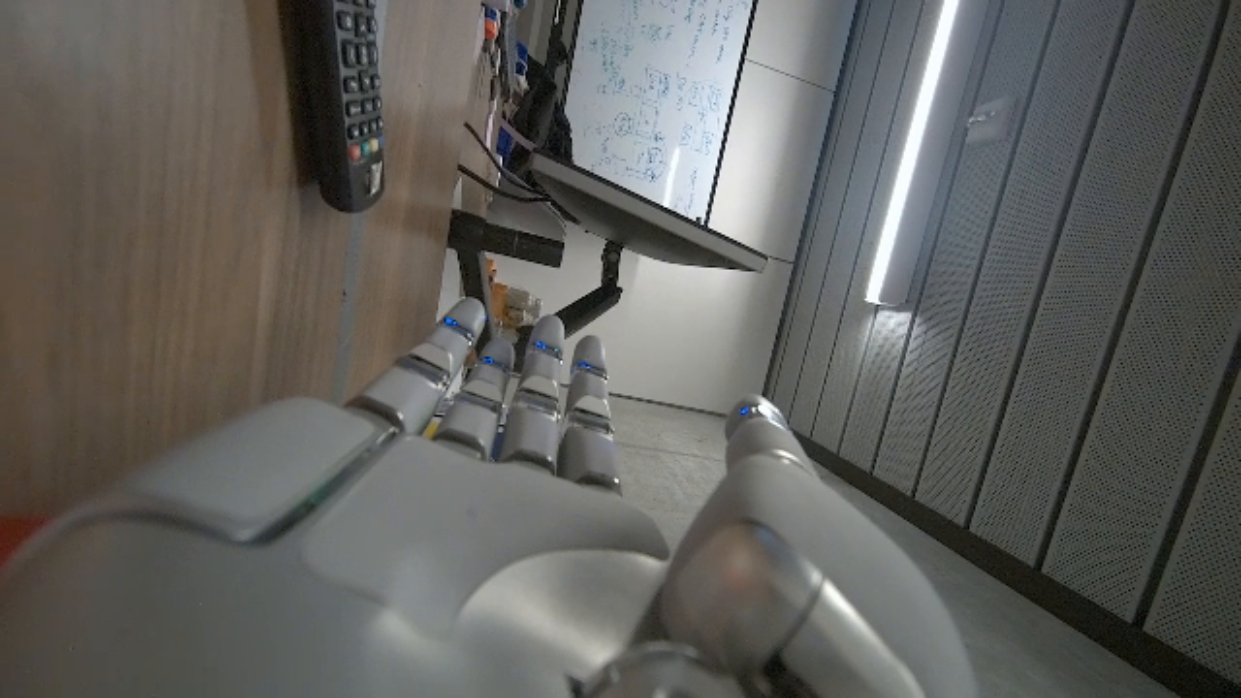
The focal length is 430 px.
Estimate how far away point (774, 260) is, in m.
2.383
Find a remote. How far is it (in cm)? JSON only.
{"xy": [338, 113], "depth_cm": 18.4}
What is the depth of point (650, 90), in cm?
192.3
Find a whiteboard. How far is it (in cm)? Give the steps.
Location: (656, 47)
Opposite edges: (570, 76), (727, 110)
Apparent size = sqrt((727 - 570)^2 + (110 - 76)^2) = 161 px
Physical size ≈ 73.5 cm
Depth = focal length * physical size / apparent size = 430 * 73.5 / 161 = 196.3 cm
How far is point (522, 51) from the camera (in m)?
1.345
